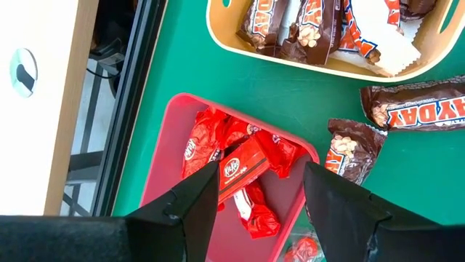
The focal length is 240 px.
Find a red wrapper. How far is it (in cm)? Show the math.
Location: (259, 219)
Opposite edges: (240, 220), (267, 206)
Apparent size = sqrt((267 - 240)**2 + (220 - 206)**2) = 30 px
Physical size ~ 2.8 cm
Distance from the camera = focal length * physical size / apparent size = 240 * 2.8 / 30 = 22.4 cm
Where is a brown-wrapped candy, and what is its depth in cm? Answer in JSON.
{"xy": [357, 141], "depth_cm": 17.5}
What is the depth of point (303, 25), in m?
0.163
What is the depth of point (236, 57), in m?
0.236
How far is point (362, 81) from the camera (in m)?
0.191
